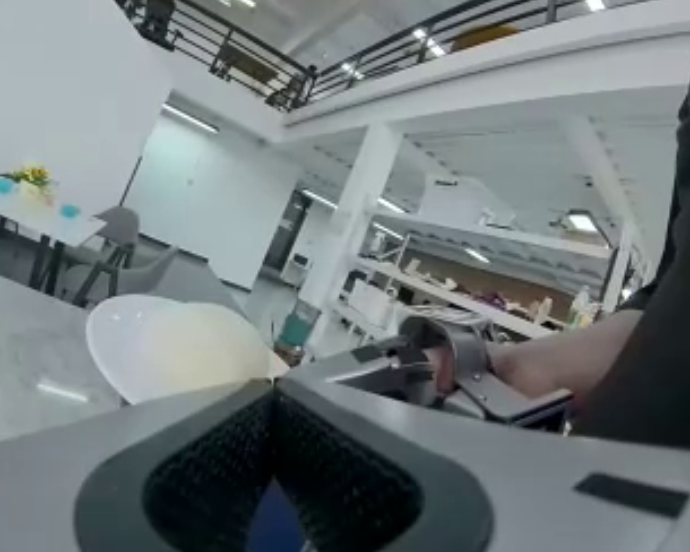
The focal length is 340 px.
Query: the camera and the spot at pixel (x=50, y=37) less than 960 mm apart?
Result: no
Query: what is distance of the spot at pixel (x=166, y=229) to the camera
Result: 489.3 cm
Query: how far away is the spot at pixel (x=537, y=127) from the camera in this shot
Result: 249.4 cm
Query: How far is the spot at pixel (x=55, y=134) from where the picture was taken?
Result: 207.6 cm
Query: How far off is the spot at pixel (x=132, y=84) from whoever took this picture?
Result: 232.6 cm
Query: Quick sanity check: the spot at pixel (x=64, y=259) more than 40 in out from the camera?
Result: yes
